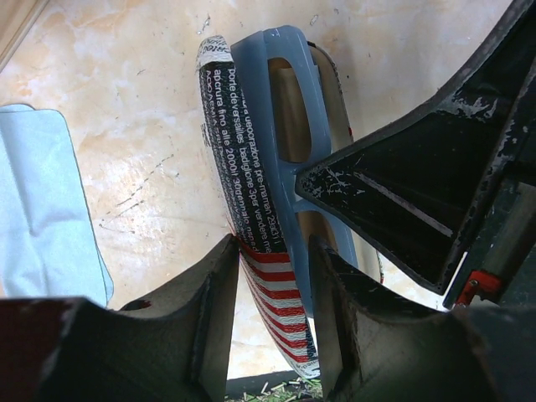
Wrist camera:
Question: Work out how far left or right the light-blue cloth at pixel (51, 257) is from the claw. Report lengths in meters. Answer in a sentence.
Answer: Relative to the jaws, the side-to-side position of the light-blue cloth is 0.15 meters to the left.

